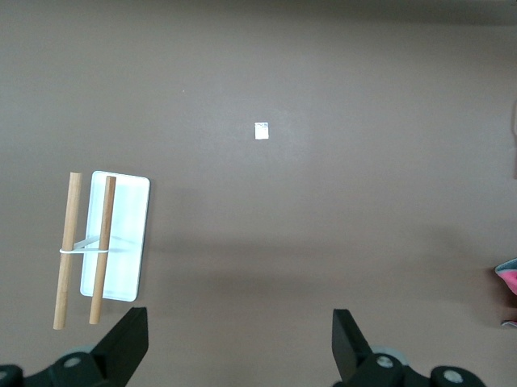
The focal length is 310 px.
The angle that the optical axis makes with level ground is 87 deg.
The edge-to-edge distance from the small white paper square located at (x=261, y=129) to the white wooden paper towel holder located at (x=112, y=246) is 21.4 cm.
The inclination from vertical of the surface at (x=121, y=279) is 89 deg.
